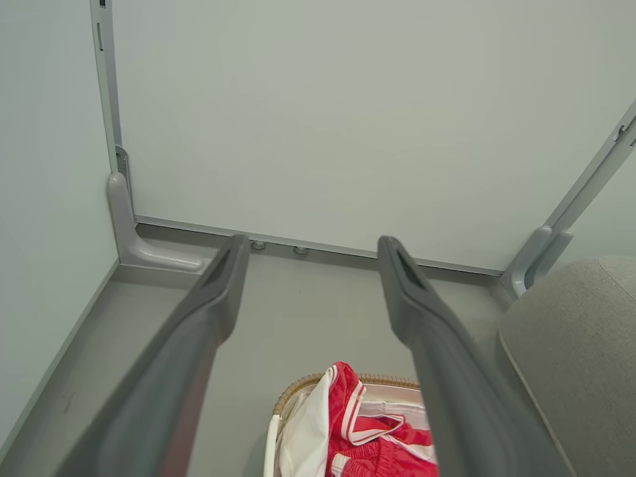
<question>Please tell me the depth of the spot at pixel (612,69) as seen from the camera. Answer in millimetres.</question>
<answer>About 584 mm from the camera.</answer>
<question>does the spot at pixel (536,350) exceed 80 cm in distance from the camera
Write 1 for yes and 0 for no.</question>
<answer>0</answer>
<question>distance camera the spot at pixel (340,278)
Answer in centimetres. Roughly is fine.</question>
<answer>83 cm, roughly.</answer>
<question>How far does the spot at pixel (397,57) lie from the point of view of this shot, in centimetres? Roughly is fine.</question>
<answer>Looks like 54 cm.</answer>
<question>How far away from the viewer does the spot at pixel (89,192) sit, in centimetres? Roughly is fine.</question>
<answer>I'd estimate 45 cm.</answer>
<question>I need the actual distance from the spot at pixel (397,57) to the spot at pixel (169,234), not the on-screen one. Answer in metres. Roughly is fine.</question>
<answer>About 0.63 m, straight-line.</answer>
